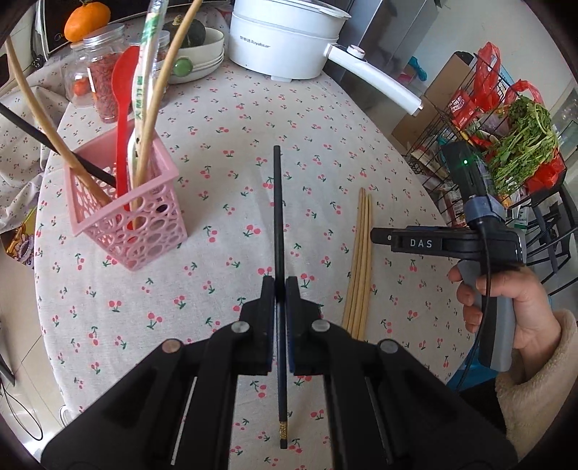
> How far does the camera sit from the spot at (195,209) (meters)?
The spot at (195,209) is at a depth of 0.219 meters.
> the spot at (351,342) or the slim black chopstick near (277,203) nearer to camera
Of the spot at (351,342) and the slim black chopstick near (277,203), the one in front from the camera's view is the spot at (351,342).
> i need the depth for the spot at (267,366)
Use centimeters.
The spot at (267,366) lies at roughly 6.6 centimeters from the camera.
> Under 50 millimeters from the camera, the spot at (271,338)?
no
